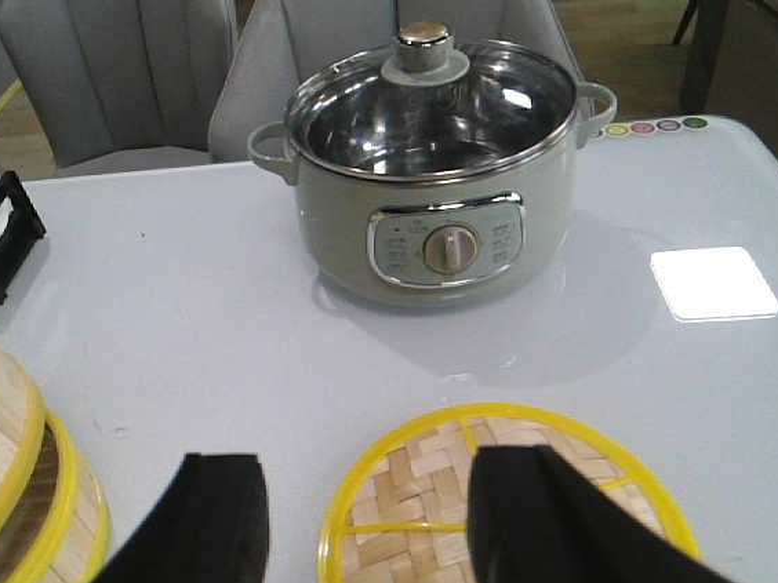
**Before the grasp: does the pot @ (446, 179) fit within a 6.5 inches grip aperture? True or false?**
False

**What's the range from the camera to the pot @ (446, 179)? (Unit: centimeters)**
48.2 centimeters

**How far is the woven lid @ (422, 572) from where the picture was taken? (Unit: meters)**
0.385 meters

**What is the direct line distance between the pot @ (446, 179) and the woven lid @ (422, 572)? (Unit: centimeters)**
26.2 centimeters

